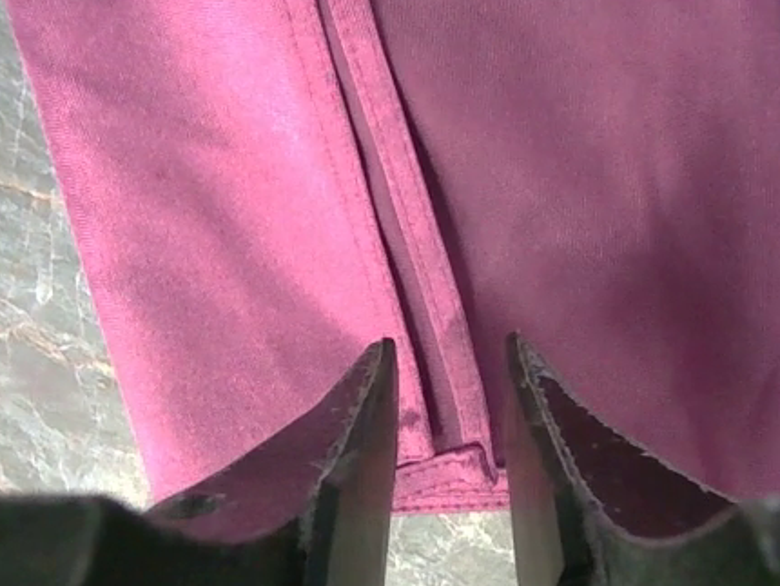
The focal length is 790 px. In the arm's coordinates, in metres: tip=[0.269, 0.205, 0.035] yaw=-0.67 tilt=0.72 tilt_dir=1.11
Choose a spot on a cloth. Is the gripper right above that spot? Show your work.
Cloth: pixel (427, 68)
Spot straight below the gripper: (469, 328)
Gap right in the picture ≈ -0.009 m
Gap up in the picture ≈ 0.055 m
Picture right, in the arm's axes = (cos(yaw), sin(yaw)) = (cos(-0.67), sin(-0.67)) = (0.784, -0.621)
Picture up, in the arm's axes = (-sin(yaw), cos(yaw)) = (0.621, 0.784)
Move = gap right × picture right + gap up × picture up = -0.009 × (0.784, -0.621) + 0.055 × (0.621, 0.784) = (0.027, 0.049) m
New position = tip + move = (0.269, 0.205) + (0.027, 0.049) = (0.296, 0.254) m
Length of the move = √(0.027² + 0.049²) = 0.056 m
Lined up (within 0.02 m)? 0.056 ≥ 0.02, so no
